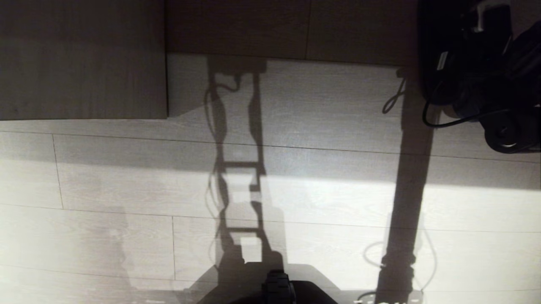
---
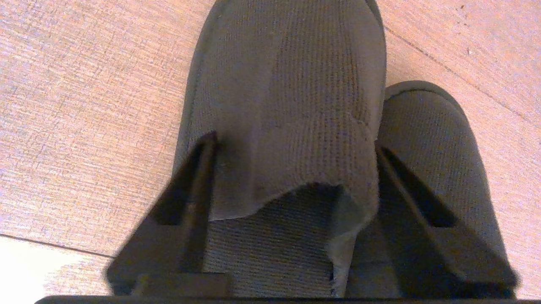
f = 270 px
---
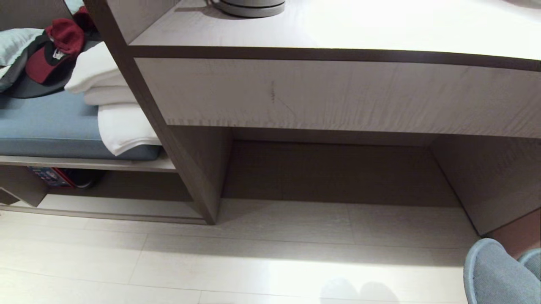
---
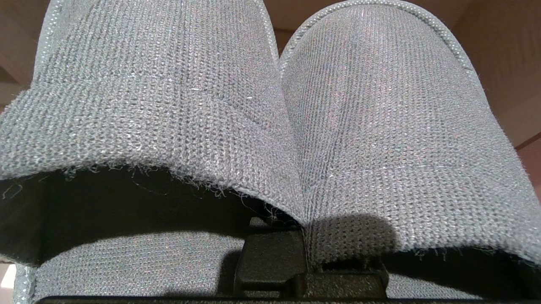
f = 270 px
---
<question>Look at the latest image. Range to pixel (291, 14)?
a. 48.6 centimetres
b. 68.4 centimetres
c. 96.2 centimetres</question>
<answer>c</answer>
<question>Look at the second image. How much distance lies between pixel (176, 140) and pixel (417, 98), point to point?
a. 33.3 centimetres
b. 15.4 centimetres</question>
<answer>b</answer>
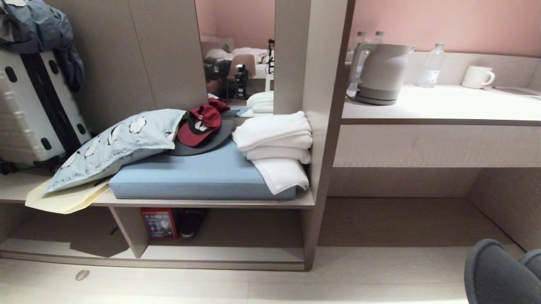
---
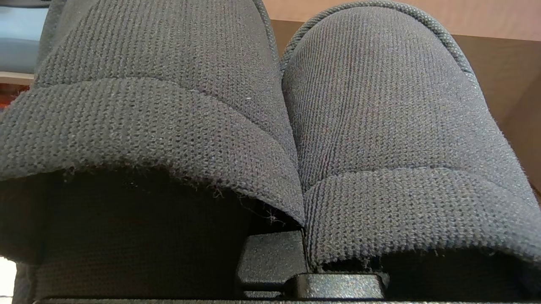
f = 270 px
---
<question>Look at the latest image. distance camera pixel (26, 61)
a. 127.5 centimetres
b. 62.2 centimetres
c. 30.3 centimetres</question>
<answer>b</answer>
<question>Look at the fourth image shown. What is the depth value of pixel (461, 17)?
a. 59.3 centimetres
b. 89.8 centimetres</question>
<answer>b</answer>
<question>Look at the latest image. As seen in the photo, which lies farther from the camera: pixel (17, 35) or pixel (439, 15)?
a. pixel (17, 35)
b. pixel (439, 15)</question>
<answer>a</answer>
